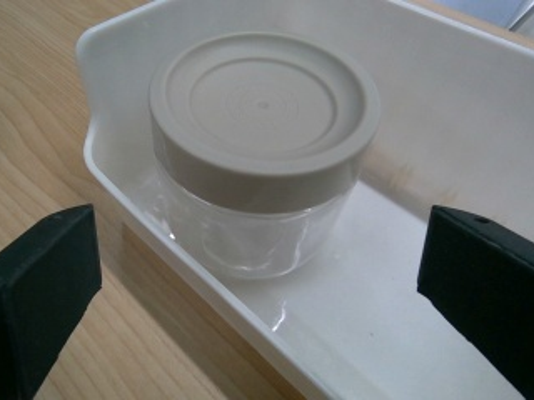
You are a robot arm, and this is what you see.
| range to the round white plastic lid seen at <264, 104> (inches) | 5.1 |
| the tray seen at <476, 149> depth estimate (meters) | 0.170 |
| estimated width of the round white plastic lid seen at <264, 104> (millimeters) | 70 |
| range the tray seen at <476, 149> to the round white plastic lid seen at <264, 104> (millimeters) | 113 |
